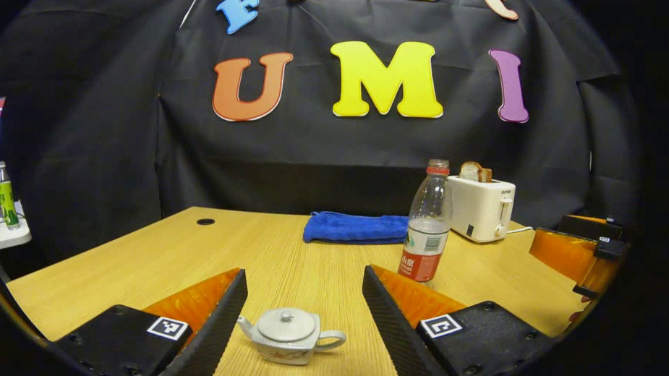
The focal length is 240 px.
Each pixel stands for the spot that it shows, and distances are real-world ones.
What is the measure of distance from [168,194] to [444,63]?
1.145 meters

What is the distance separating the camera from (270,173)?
69.9 centimetres

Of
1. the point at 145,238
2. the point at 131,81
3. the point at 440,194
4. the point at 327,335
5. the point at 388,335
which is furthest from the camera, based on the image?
the point at 131,81

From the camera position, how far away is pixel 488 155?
0.624 meters

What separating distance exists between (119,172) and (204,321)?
86.0 centimetres

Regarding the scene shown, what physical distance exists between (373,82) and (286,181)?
0.444 meters

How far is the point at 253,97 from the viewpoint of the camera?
2.266 feet

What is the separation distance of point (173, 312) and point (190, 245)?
1.355 feet

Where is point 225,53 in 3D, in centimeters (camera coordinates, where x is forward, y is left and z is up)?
(68.2, 41.0, 59.4)

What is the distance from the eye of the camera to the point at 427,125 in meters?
0.635

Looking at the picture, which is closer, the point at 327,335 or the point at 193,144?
the point at 327,335

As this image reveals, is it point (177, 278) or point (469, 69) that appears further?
point (469, 69)

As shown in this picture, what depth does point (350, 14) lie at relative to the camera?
61.1 cm

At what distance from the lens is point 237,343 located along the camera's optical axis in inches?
7.25

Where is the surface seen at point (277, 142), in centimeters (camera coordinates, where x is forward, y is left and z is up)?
(68.8, 17.6, 15.9)

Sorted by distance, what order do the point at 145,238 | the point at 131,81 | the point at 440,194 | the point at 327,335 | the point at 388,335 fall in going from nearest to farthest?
1. the point at 388,335
2. the point at 327,335
3. the point at 440,194
4. the point at 145,238
5. the point at 131,81

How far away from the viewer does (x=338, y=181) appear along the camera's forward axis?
68.6cm

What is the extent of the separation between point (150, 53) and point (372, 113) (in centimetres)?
94.3

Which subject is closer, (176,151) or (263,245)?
(263,245)

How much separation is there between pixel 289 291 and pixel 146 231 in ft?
1.355

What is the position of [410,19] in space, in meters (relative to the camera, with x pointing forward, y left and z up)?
(0.589, -0.301, 0.675)

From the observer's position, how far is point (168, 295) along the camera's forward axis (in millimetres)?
230

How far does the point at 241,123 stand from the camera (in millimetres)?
698
